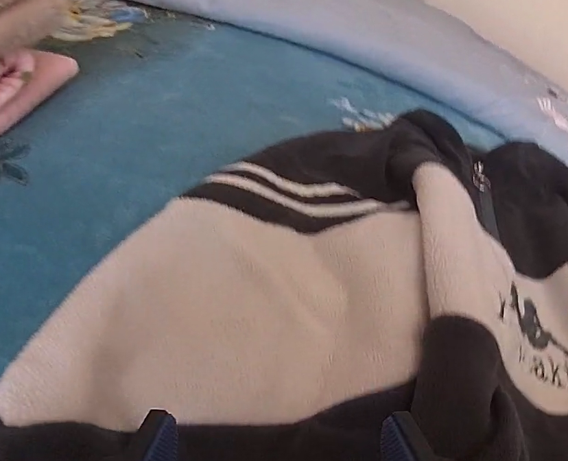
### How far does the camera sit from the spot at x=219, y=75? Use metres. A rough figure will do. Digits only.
0.39

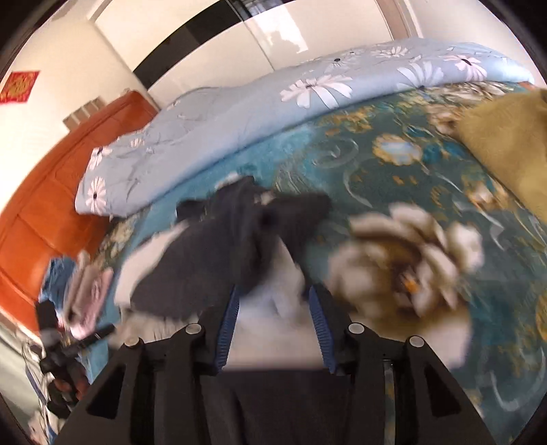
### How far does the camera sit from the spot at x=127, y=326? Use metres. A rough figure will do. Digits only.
0.25

